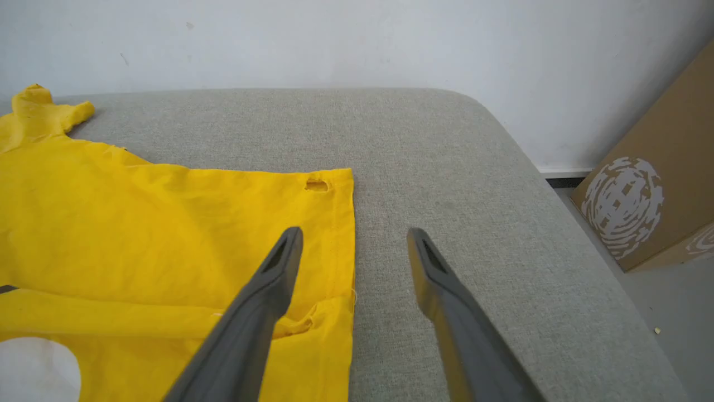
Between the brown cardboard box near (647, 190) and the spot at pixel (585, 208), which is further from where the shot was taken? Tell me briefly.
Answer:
The spot at pixel (585, 208) is deeper.
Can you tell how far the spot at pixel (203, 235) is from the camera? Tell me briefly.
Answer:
19.9 centimeters, roughly.
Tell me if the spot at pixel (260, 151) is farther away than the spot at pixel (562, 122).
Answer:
no
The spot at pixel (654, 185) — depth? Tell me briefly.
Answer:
Maybe 54.5 centimeters.
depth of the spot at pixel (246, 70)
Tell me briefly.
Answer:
It's roughly 47.5 centimeters from the lens.
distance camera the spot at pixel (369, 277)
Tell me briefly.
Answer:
I'd say 19.7 centimeters.
